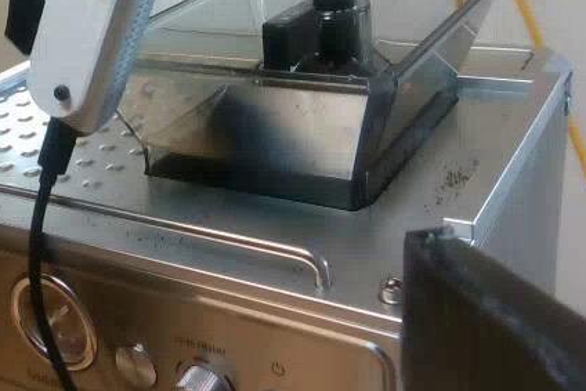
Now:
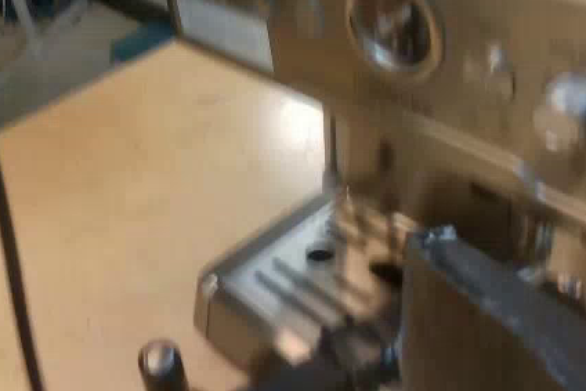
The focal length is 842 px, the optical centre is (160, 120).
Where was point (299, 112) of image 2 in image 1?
hidden
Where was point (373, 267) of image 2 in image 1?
out of view
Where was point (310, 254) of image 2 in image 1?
out of view
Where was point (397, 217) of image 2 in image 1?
out of view
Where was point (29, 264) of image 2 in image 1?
out of view
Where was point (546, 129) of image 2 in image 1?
out of view
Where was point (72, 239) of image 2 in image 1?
out of view
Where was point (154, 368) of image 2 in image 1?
out of view
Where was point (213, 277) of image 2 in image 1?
out of view
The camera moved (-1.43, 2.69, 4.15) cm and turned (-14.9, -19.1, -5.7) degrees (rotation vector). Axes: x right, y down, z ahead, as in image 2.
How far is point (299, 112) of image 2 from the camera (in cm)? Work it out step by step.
Same point in image 1: hidden, so can't triangulate
Depth ≈ 77.0 cm
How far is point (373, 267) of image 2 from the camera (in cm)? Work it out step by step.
Same point in image 1: out of view, so can't triangulate
Depth ≈ 51.9 cm
